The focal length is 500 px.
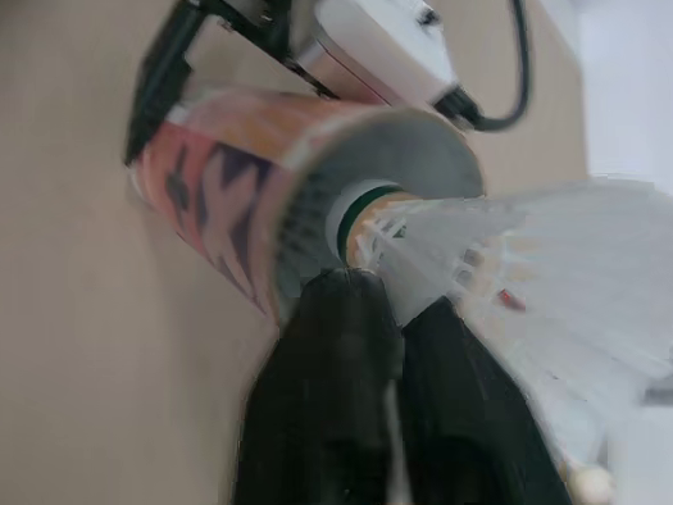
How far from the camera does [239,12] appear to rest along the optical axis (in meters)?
0.177

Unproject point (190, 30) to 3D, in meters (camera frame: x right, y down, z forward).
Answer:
(-0.052, -0.080, 0.176)

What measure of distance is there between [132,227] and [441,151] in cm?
15.4

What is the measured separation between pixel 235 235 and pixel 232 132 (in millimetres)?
34

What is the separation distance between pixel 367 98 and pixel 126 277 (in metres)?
0.135

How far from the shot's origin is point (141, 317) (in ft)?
0.728

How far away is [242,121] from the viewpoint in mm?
141

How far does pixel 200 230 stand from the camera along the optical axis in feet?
0.485

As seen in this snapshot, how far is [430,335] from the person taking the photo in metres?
0.071

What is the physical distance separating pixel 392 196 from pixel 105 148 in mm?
162

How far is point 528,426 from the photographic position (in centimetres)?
6.4

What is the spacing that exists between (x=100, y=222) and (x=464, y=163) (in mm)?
158

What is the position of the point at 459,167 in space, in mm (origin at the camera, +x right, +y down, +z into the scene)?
(32, -22, 131)

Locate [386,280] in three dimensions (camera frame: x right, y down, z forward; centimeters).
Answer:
(0.8, 0.5, 8.6)

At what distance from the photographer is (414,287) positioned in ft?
0.266

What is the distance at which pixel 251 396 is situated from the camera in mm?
67

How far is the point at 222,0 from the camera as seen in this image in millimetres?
174

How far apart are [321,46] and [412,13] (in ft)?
0.109
